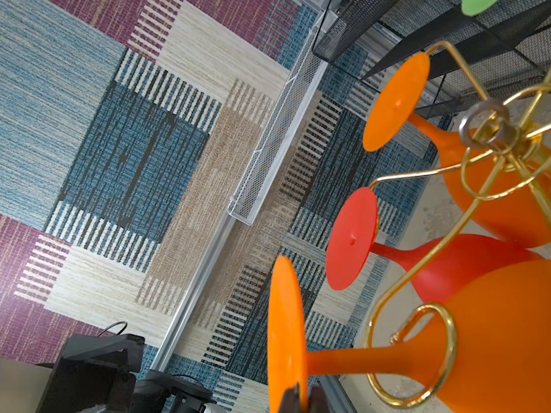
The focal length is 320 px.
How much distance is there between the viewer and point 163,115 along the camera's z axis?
72.9 centimetres

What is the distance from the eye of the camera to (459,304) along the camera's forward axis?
12.6 centimetres

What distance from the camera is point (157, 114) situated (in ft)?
2.38

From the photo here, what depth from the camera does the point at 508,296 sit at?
0.382 ft

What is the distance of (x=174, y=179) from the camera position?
2.434 feet

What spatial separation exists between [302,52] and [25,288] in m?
0.75

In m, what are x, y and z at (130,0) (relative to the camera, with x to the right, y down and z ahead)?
(-0.290, -0.391, 0.704)

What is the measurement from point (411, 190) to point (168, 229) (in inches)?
24.36

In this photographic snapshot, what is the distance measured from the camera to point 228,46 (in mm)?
743

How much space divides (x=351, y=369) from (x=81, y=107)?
76.1cm

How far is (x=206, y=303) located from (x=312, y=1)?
2.282 ft

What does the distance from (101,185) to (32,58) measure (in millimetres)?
253

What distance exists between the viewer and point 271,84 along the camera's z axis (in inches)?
30.11

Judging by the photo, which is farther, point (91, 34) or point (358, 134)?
point (358, 134)

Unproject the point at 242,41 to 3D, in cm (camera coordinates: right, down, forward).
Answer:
(-7.0, -34.2, 74.7)

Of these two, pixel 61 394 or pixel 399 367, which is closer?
pixel 399 367

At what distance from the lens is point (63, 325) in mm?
724

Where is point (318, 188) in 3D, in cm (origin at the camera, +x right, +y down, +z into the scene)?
(10.9, -4.1, 80.0)

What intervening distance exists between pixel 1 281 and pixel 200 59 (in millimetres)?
591

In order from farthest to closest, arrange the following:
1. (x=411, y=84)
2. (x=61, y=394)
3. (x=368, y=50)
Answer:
(x=368, y=50) > (x=61, y=394) > (x=411, y=84)

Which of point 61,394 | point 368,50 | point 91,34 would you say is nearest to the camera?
point 61,394

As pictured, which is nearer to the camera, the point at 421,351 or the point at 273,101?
the point at 421,351

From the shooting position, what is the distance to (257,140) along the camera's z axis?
2.520 feet
